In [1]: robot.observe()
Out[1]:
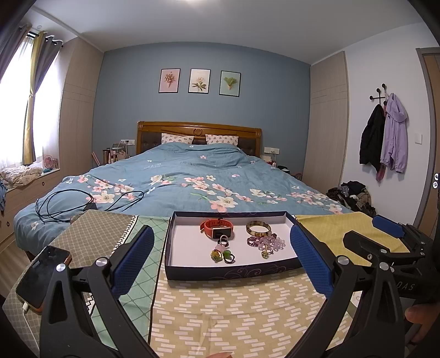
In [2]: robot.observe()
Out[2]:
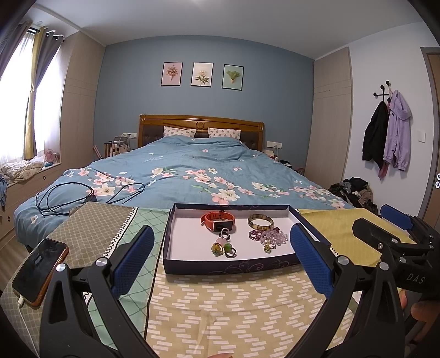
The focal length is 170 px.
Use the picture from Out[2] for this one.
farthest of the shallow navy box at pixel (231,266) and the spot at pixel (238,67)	the spot at pixel (238,67)
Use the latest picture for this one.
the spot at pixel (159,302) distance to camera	0.16 m
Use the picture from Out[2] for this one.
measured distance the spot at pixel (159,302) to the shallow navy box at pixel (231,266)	0.12 m
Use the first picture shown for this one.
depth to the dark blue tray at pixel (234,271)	0.23 m
